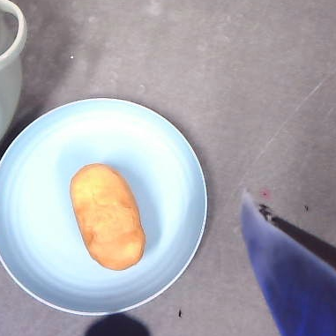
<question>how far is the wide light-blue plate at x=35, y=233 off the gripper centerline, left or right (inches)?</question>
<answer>Left: 2.8 inches</answer>
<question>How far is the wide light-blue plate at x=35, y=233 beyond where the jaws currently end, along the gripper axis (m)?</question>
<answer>0.198 metres</answer>
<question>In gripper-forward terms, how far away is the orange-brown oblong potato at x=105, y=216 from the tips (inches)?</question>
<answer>6.3 inches</answer>
